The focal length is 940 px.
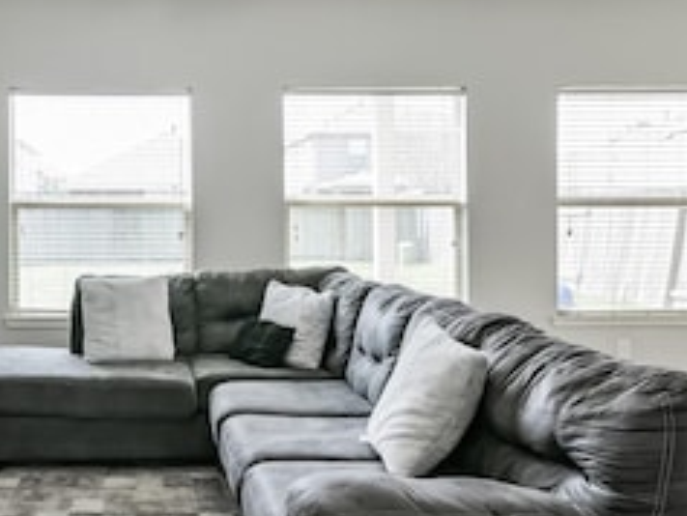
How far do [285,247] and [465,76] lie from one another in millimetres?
1554

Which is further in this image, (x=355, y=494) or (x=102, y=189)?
(x=102, y=189)

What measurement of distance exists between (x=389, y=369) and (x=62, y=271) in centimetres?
272

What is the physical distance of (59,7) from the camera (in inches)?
219

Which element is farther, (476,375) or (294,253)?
(294,253)

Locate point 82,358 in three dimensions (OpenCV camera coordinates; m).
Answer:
(-1.38, 0.53, 4.83)

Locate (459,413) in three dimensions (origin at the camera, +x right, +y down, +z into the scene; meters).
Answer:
(0.31, 0.44, 2.87)

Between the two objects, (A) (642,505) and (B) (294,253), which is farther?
(B) (294,253)

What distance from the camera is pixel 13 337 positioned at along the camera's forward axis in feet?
18.3

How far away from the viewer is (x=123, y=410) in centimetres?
441

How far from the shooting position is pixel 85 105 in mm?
5673

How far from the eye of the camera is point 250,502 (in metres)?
2.90

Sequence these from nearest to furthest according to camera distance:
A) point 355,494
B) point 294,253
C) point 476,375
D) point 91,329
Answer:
point 355,494
point 476,375
point 91,329
point 294,253

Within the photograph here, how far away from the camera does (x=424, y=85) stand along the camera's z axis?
6124 millimetres

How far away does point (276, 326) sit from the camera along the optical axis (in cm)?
493

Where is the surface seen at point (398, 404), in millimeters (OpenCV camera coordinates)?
(146, 444, 3000)

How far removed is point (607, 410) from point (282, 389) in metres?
2.15

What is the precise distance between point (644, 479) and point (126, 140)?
13.9 feet

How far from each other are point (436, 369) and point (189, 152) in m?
3.25

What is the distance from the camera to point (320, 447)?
3255mm

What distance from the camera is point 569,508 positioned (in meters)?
2.25

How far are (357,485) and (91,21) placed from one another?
4.22 metres

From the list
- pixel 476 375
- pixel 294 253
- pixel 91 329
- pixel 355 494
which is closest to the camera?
pixel 355 494
